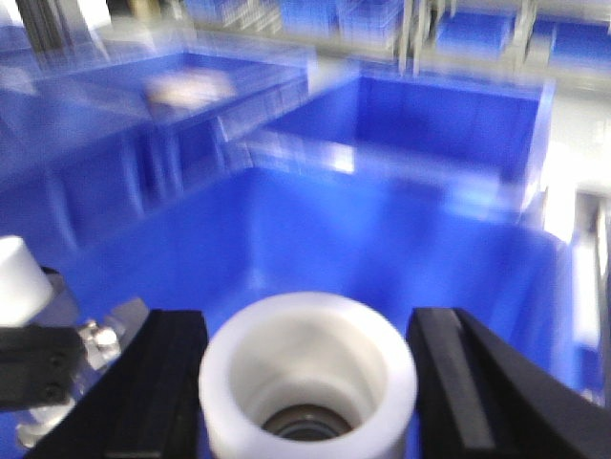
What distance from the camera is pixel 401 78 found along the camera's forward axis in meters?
0.865

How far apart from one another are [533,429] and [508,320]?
0.382m

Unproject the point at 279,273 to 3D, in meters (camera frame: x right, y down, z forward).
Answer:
(-0.031, 0.073, 0.564)

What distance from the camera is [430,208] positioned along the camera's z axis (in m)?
0.440

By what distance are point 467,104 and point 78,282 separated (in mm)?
690

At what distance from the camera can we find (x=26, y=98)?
0.707 m

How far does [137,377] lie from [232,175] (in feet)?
1.431

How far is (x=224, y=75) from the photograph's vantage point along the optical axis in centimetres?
95.1

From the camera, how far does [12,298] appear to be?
0.629ft

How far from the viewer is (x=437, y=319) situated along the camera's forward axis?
10.5 cm

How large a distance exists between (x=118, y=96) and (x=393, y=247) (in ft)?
2.071

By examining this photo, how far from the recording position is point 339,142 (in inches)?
35.06

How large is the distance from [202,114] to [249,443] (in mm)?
578

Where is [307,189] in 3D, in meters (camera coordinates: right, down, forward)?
(0.003, -0.025, 0.498)

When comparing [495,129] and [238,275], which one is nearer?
[238,275]

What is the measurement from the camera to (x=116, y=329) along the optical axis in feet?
0.734

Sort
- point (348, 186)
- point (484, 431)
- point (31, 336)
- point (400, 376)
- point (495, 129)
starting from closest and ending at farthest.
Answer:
point (484, 431) < point (400, 376) < point (31, 336) < point (348, 186) < point (495, 129)

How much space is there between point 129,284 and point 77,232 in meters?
0.128

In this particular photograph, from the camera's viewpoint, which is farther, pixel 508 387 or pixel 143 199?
pixel 143 199

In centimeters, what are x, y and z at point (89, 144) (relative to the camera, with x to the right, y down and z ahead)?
(-23.1, -7.4, 50.5)

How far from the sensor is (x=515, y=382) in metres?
0.079

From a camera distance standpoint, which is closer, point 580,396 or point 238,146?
point 580,396

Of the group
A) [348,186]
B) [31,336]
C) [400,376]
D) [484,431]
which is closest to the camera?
[484,431]
